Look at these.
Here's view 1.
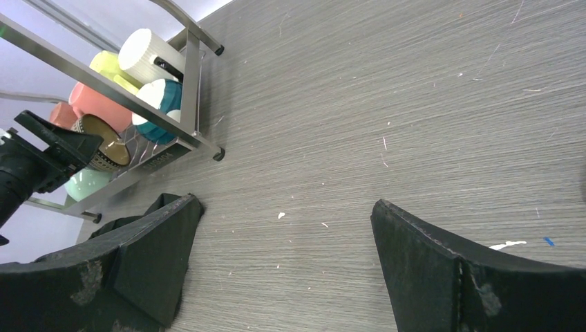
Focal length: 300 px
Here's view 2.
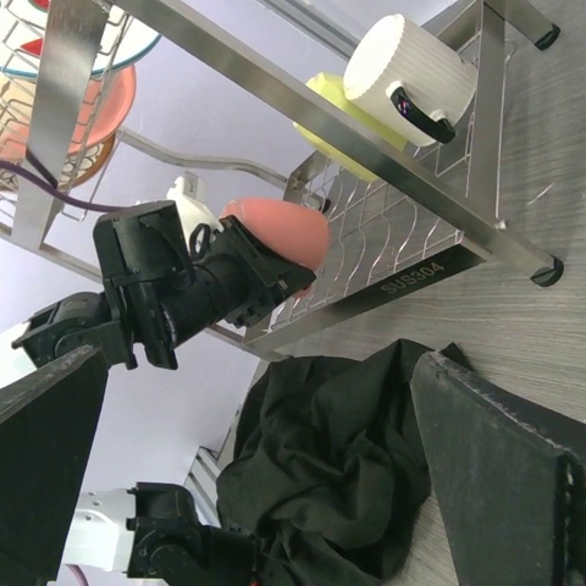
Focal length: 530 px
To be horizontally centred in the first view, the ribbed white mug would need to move right.
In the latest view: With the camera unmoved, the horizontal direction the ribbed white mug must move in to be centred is left.
